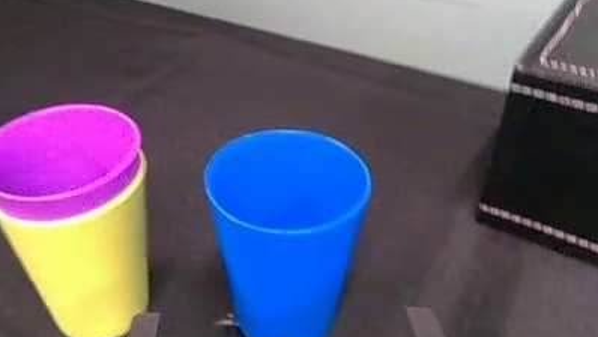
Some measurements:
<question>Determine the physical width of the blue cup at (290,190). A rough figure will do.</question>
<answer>Approximately 5 centimeters.</answer>
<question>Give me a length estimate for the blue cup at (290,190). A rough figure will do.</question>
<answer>Somewhere around 9 centimeters.</answer>
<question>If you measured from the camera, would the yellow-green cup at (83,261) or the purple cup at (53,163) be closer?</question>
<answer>The yellow-green cup is nearer the lens.</answer>
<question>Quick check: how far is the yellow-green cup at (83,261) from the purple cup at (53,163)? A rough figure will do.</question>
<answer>Best guess: 6 centimeters.</answer>
